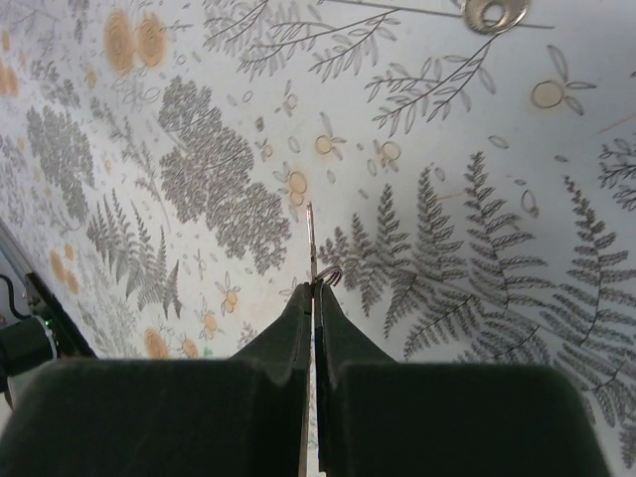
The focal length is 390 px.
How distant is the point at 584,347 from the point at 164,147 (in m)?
0.247

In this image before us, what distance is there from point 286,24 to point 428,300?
5.30 inches

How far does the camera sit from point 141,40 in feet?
0.798

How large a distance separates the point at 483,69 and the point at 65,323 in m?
0.534

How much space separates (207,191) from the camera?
236mm

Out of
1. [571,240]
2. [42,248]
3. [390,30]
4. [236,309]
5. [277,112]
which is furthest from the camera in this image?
[42,248]

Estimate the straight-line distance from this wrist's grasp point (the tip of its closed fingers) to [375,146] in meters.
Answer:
0.064

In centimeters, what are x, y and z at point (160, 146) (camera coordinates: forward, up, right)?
(25.7, 6.4, -10.5)

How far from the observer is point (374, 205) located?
6.50 inches

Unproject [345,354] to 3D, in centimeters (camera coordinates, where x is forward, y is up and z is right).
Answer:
(8.3, -2.4, 0.6)

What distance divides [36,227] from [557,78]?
0.548 m

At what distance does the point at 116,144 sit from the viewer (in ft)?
0.964

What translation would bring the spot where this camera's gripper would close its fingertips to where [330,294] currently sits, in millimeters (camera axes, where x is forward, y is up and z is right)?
(-17, 2, 5)

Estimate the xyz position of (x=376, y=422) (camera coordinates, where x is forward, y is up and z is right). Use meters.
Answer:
(0.031, -0.015, 0.005)

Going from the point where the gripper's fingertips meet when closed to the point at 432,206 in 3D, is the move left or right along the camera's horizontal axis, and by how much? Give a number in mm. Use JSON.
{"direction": "right", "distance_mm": 45}

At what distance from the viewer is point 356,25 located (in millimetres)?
151

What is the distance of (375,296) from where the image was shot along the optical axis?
0.176 m

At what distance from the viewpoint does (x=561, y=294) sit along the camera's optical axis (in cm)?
12.8

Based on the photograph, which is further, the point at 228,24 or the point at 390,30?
the point at 228,24

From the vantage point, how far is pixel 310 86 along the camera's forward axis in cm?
17.1

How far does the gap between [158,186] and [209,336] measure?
0.110 m

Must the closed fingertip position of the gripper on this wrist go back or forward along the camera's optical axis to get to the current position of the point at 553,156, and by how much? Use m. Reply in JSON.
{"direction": "back", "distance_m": 0.029}

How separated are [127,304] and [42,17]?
25.3 cm

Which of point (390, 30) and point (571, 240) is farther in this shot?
point (390, 30)

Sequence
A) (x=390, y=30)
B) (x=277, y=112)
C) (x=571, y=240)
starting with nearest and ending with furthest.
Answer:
(x=571, y=240), (x=390, y=30), (x=277, y=112)

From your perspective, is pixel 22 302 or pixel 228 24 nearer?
pixel 228 24

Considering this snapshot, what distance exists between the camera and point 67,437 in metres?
0.031
